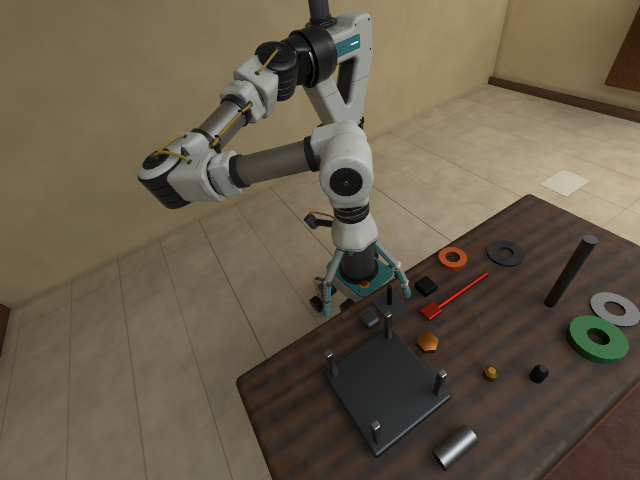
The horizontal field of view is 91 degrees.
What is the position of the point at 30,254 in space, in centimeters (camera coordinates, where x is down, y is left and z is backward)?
(10.3, 205.2, -221.4)

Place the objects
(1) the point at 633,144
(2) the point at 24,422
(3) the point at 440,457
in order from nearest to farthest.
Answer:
(3) the point at 440,457 → (2) the point at 24,422 → (1) the point at 633,144

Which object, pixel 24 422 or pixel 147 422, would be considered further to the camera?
pixel 24 422

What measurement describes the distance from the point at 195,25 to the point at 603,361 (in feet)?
8.231

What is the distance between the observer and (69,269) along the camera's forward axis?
2410 millimetres

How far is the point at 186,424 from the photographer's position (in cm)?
156.7

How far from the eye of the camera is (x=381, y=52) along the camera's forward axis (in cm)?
274.3

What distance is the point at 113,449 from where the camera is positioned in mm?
1541

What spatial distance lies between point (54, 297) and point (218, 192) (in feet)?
8.596

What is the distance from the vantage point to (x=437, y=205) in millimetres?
2378

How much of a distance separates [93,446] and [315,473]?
1.537 meters

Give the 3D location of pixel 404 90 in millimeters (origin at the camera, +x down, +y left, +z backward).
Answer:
(-1486, -840, -3106)

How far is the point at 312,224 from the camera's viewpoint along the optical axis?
22.40 inches

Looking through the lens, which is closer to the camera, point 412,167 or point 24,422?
point 24,422

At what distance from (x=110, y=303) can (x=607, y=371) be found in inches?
103.52

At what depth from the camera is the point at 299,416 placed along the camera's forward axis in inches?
29.55

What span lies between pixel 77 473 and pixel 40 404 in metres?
0.541

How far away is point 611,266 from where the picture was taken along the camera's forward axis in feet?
2.923

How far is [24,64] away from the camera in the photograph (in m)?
1.687

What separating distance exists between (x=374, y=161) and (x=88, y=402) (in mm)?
2712

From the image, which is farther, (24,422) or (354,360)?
(24,422)

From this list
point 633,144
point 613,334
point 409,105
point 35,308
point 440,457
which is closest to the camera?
point 440,457

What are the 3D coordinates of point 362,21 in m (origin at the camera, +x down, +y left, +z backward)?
(-0.583, -0.113, -0.834)
